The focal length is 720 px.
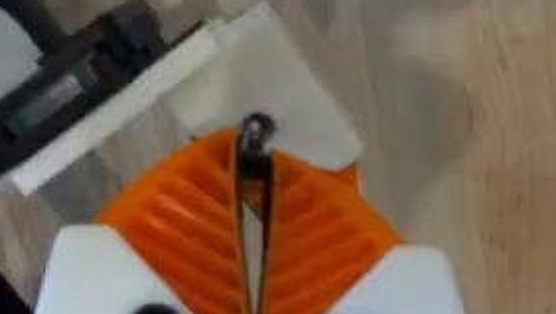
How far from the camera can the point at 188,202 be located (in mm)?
173

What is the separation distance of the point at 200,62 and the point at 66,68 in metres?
0.04

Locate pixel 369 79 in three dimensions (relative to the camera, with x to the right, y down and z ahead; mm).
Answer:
(48, -41, 387)

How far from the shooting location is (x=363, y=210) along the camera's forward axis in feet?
0.58

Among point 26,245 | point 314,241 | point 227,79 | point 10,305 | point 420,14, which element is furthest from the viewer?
point 26,245

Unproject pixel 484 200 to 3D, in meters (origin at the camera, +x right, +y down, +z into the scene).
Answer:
(0.112, 0.024, 0.403)

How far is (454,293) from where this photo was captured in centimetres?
15.2

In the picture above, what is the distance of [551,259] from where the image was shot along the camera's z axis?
410mm

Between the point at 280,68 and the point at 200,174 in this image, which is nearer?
the point at 200,174

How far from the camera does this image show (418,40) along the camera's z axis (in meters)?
0.38

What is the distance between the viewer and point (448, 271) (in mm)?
159

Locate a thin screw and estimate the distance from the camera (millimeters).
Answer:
(257,133), 205 millimeters

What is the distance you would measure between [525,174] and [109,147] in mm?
229

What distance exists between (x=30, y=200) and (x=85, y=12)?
0.374ft

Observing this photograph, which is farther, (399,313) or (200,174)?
(200,174)

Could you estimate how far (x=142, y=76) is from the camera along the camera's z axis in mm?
195

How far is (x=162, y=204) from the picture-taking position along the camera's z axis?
0.560 feet

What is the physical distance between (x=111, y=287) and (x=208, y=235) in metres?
0.03
